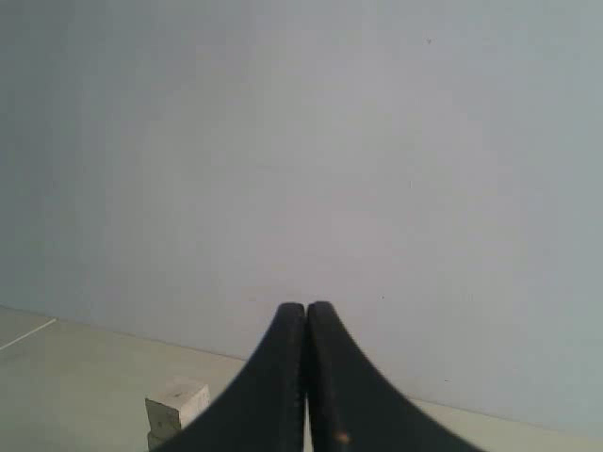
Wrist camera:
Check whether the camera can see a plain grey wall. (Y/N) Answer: Y
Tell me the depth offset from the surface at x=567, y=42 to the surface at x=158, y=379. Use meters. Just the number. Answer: 0.265
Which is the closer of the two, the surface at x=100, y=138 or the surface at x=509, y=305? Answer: surface at x=509, y=305
